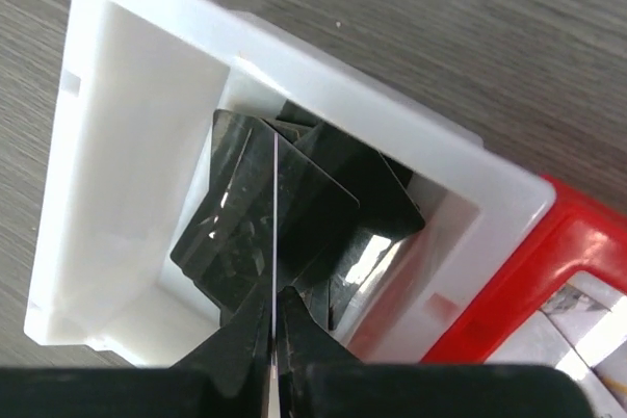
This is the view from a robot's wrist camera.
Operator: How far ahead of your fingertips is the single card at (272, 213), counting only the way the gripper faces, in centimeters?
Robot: 4.3cm.
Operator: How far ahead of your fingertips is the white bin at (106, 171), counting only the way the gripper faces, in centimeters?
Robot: 3.0cm.
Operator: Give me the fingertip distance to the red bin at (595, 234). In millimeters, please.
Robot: 92mm.
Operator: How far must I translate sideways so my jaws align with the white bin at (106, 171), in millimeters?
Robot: 54mm to the left.
